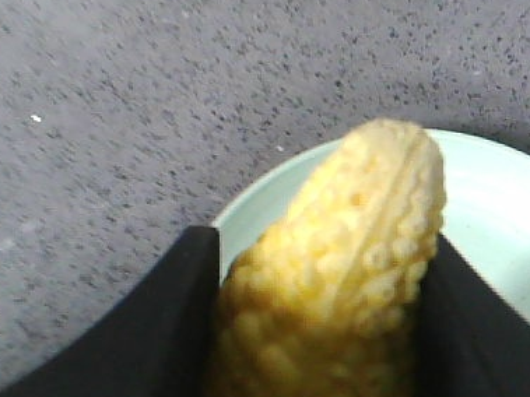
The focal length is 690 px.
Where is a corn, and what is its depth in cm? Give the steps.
Location: (312, 354)
Opposite edges: (225, 280), (413, 309)
Apparent span = √((413 - 225)² + (309 - 280)²) = 190 px
True span ≈ 3.0 cm
Depth = focal length · true span / apparent span = 690 · 3.0 / 190 = 10.9 cm
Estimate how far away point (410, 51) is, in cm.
31.3
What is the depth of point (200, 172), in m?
0.317
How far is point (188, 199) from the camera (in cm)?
31.5
